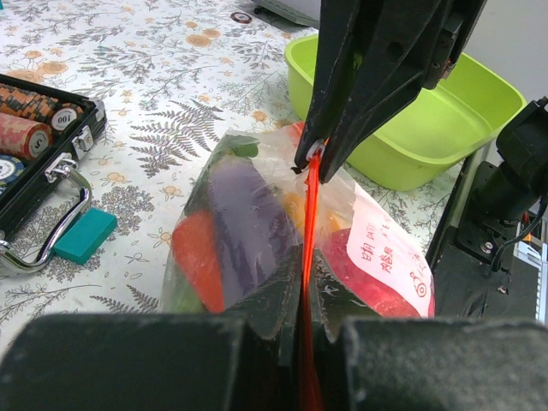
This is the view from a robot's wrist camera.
(1) Is the surface at x=244, y=197 or is the surface at x=162, y=199 the farther one from the camera?
A: the surface at x=162, y=199 B: the surface at x=244, y=197
Solution: A
(2) how far away is the surface at x=437, y=106 from the camera in this shot
A: 210 cm B: 64 cm C: 116 cm D: 382 cm
Solution: B
(3) In the actual world, the surface at x=81, y=146 is how far from the surface at x=119, y=213?
A: 8 cm B: 5 cm
Solution: A
(4) From the camera's point of view, which is nearer: the surface at x=171, y=31 or the surface at x=119, y=213?
A: the surface at x=171, y=31 B: the surface at x=119, y=213
Solution: B
(5) Judging from the image, how far is the surface at x=244, y=197 from the surface at x=153, y=210?
A: 5 cm B: 2 cm C: 22 cm D: 10 cm
Solution: C
(6) What's the range from the camera to the surface at x=81, y=146?
A: 19 cm B: 10 cm C: 39 cm
Solution: C
